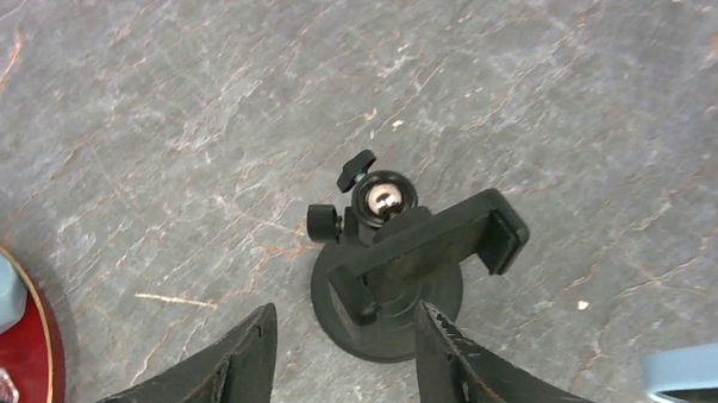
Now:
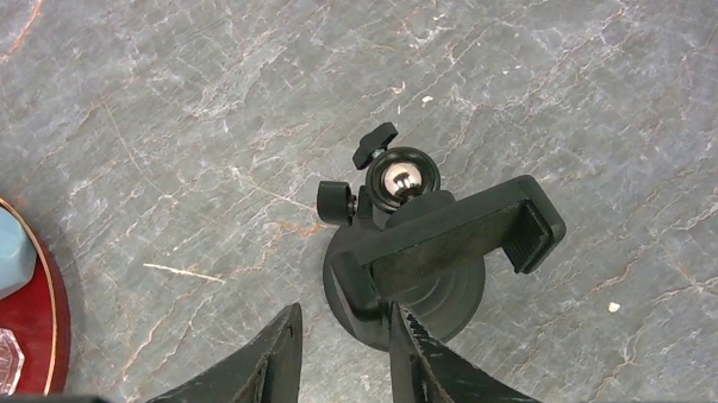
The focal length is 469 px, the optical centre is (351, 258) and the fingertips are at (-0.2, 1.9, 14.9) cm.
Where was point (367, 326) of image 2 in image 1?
[365, 331]
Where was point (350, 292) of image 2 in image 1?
[347, 301]
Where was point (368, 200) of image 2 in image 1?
[354, 219]
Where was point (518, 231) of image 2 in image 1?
[489, 237]
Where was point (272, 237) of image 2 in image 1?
[259, 260]
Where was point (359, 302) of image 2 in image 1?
[356, 309]
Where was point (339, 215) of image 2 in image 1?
[328, 235]
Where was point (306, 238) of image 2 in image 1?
[292, 259]
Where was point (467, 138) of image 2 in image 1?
[437, 157]
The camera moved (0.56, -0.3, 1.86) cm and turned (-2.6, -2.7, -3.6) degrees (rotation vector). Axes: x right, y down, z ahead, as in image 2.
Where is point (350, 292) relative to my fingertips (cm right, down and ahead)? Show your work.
Same point in image 1: (347, 301)
Lens distortion: small
Corrected for the turn = (347, 301) rotated by (2.6, 2.7, 3.6) degrees = (367, 280)
Disparity in x = 367 - 350 = 17 px
Pixels from centre = 367 - 351 = 16 px
Depth = (focal length * move right - pixels from centre * move ahead) / disparity = (469 * 0.56 - 16 * 1.86) / 17 = (262.64 - 29.76) / 17 = 232.88 / 17 = 13.7 cm
Right of the camera = (x - centre x) * depth / focal length = (350 - 351) * 13.7 / 469 = 0.0 cm
Down from the camera = (y - centre y) * depth / focal length = (292 - 258) * 13.7 / 469 = 1.0 cm
Offset = (right, down, depth) - fingertips = (0.0, 1.0, 13.7) - (-0.2, 1.9, 14.9) = (0.2, -0.9, -1.2) cm
Between the fingers? maybe
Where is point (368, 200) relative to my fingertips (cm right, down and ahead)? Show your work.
Same point in image 1: (354, 219)
Lens distortion: small, but the shift is too small to rely on once the turn is undone
Estimated depth ≈ 17.5 cm
Right of the camera = (x - centre x) * depth / focal length = (368 - 351) * 17.5 / 469 = 0.6 cm
Down from the camera = (y - centre y) * depth / focal length = (200 - 258) * 17.5 / 469 = -2.2 cm
Offset = (right, down, depth) - fingertips = (0.6, -2.2, 17.5) - (-0.2, 1.9, 14.9) = (0.8, -4.1, 2.6) cm
Between the fingers? no
